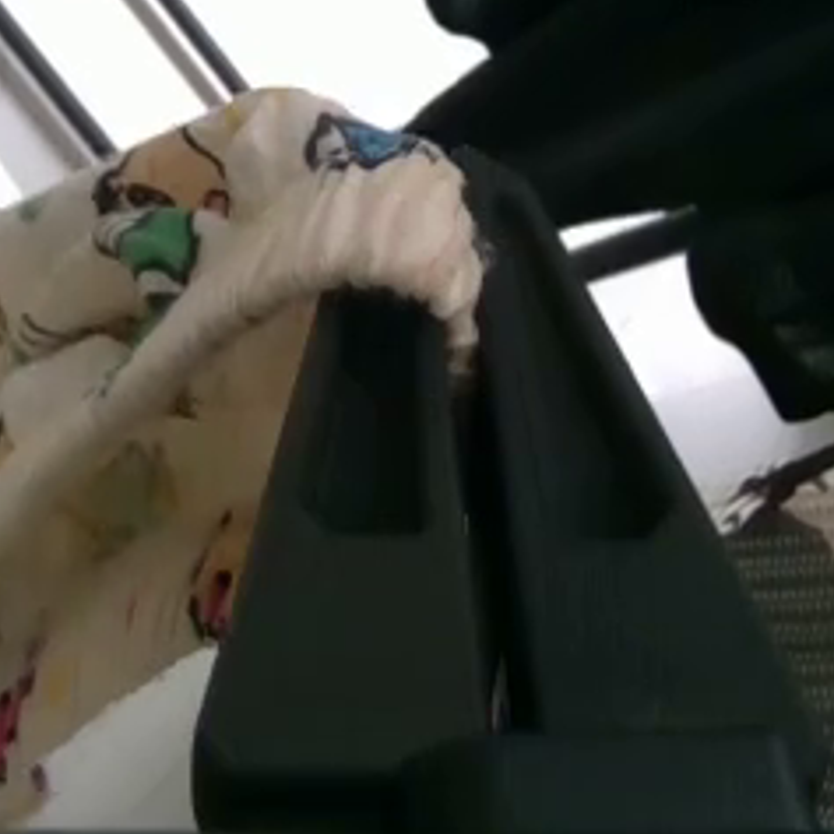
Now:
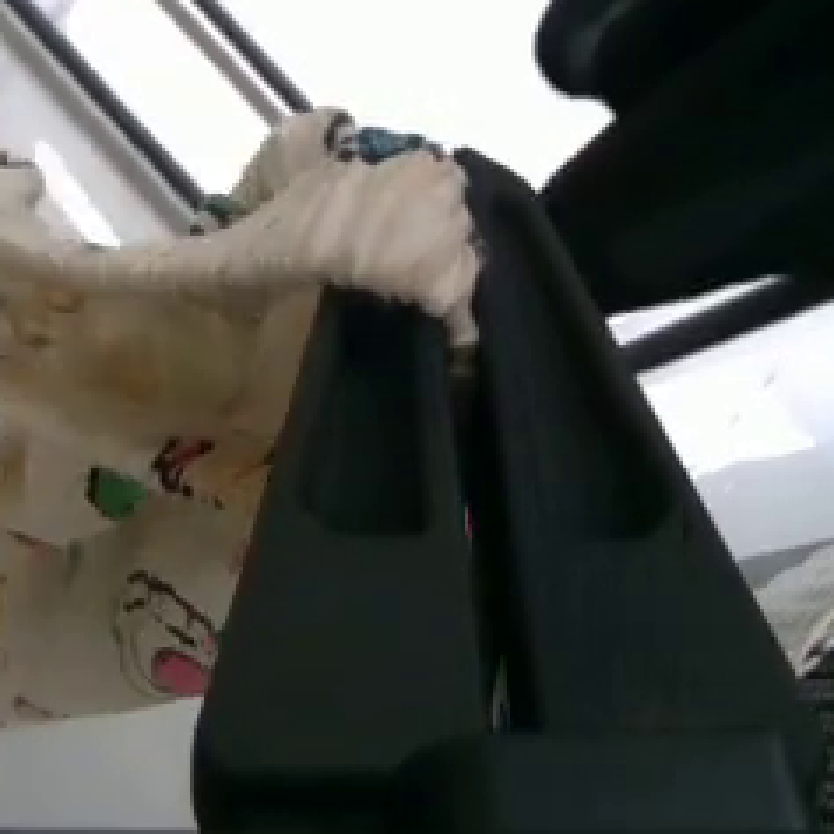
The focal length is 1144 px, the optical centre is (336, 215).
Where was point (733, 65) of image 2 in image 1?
[618, 9]
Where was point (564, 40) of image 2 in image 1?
out of view
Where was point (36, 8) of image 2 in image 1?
out of view
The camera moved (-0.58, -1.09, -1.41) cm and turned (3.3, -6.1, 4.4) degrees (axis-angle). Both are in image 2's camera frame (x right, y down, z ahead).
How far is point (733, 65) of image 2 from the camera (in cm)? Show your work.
Same point in image 1: (618, 9)
Lens distortion: small
With the camera's turn undone = (618, 9) rotated by (-3.3, 6.1, -4.4) degrees = (733, 45)
Shift in y = 45 - 65 = -20 px
Pixels from centre = 45 - 215 = -170 px
Depth = (focal length * move down - pixels from centre * move ahead) / shift = (1144 * (-1.09) - (-170) * (-1.41)) / (-20) = (-1246.96 - 239.7) / (-20) = -1486.66 / (-20) = 74.3 cm
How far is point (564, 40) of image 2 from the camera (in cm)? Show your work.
Same point in image 1: out of view, so can't triangulate
Estimated depth: about 86.1 cm
